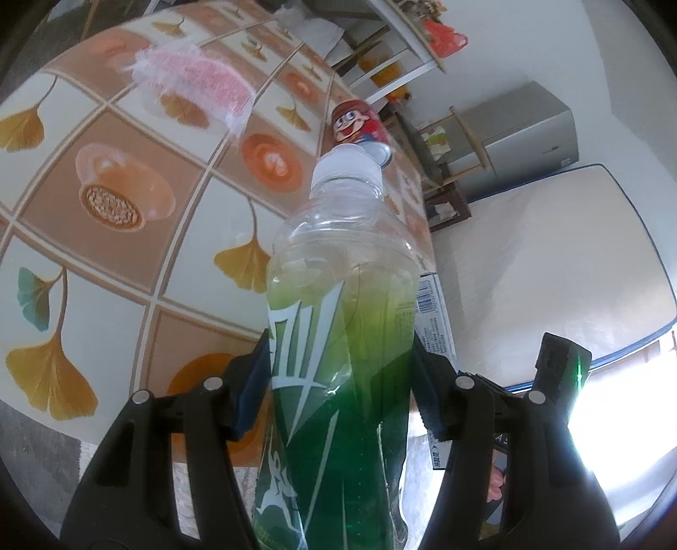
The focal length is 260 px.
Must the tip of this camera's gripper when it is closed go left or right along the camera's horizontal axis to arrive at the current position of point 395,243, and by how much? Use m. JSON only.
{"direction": "right", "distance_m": 0.023}

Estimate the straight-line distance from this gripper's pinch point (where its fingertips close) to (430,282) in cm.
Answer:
12.0

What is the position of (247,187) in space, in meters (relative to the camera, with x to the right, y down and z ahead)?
(-0.068, -0.061, 0.178)

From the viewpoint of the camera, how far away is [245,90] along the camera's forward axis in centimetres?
15.9

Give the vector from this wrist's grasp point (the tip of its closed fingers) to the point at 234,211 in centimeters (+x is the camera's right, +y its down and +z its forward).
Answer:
(-7.1, -7.5, 3.2)

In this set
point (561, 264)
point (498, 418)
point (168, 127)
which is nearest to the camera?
point (498, 418)

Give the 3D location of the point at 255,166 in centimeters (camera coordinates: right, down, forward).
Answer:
(-6.8, -8.4, 19.1)

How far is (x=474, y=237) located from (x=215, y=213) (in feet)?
6.379

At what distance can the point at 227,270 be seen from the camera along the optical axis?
0.478 feet

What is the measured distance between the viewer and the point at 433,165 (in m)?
1.290

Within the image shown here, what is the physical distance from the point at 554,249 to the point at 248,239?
1.880 m

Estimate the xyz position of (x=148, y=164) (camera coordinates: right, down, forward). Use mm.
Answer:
(-116, -64, 117)

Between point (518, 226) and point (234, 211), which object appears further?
point (518, 226)

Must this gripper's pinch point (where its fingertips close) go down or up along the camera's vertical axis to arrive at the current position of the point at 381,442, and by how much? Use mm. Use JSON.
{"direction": "down", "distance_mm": 28}

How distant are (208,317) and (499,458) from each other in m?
0.269

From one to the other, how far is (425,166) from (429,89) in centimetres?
130.2

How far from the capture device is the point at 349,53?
108.7cm

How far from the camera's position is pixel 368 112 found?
0.276 metres

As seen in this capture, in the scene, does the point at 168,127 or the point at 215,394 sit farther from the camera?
the point at 168,127

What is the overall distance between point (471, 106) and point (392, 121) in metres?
1.401

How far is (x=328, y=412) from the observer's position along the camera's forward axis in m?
0.079

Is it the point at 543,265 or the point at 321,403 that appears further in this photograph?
the point at 543,265

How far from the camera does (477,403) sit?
0.066 metres

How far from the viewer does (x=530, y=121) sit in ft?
4.336

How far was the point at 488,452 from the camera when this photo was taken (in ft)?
0.154

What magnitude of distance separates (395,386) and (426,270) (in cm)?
33.8

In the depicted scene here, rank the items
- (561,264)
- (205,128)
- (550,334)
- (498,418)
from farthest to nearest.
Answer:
1. (561,264)
2. (550,334)
3. (205,128)
4. (498,418)
